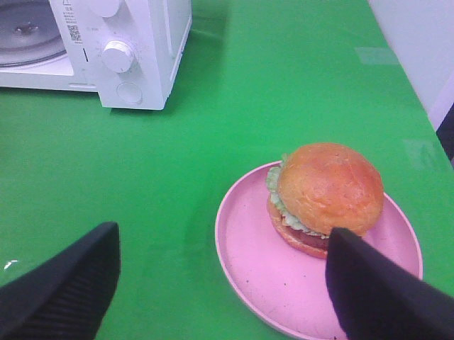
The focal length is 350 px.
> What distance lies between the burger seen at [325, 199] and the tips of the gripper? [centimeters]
23.4 cm
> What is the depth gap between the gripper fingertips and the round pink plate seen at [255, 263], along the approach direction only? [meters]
0.212 m
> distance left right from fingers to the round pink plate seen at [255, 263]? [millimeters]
34 mm to the right
